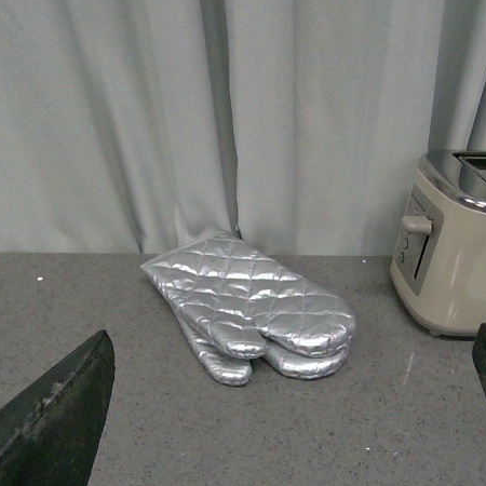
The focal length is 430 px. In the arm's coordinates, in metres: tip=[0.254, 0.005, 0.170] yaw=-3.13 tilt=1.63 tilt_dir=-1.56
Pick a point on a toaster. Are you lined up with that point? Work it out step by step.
Toaster: at (484, 254)
Spot straight below the gripper: below the image
Gap right in the image ≈ 0.240 m
Gap up in the image ≈ 0.314 m
Image right, in the arm's axes = (cos(yaw), sin(yaw)) = (cos(-3.13), sin(-3.13)) = (-1.000, -0.012)
Image up, in the arm's axes = (-sin(yaw), cos(yaw)) = (0.012, -1.000)
Move = gap right · image right + gap up · image up = 0.240 · (-1.000, -0.012) + 0.314 · (0.012, -1.000) = (-0.236, -0.317) m
Target = tip + move = (0.254, 0.005) + (-0.236, -0.317) = (0.018, -0.312) m
Distance to move = √((-0.236)² + (-0.317)²) = 0.395 m
Lined up (within 0.02 m)? 0.395 ≥ 0.02, so no
